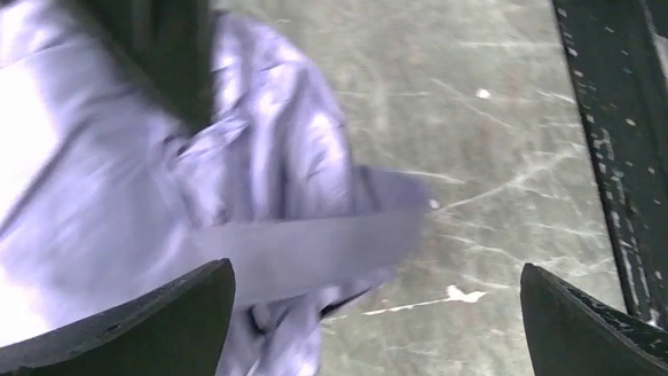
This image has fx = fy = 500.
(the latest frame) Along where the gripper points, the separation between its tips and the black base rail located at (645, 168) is 18cm.
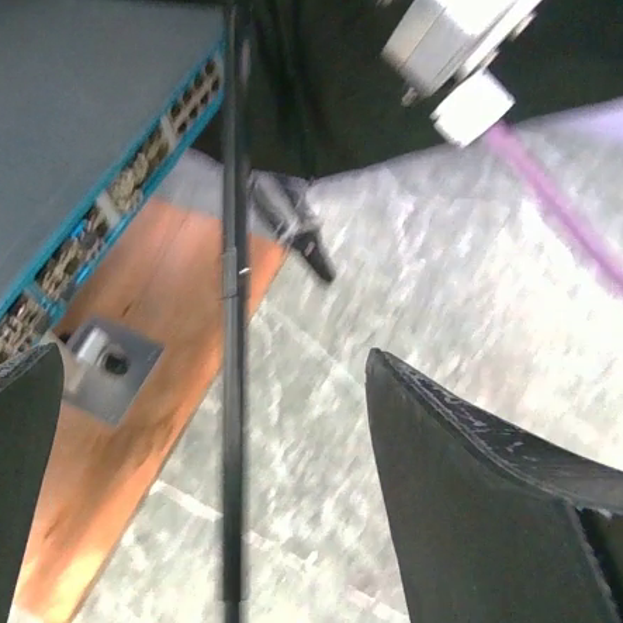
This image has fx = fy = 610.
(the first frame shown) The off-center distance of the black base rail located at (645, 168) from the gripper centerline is 19cm right.
